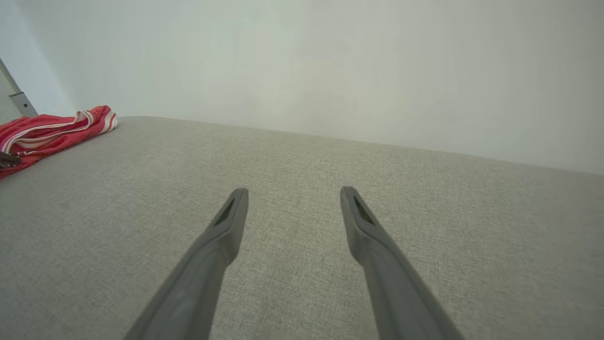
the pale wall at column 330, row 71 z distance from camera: 456mm
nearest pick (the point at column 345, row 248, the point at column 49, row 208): the point at column 345, row 248
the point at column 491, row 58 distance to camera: 353mm
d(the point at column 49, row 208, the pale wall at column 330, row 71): 471mm
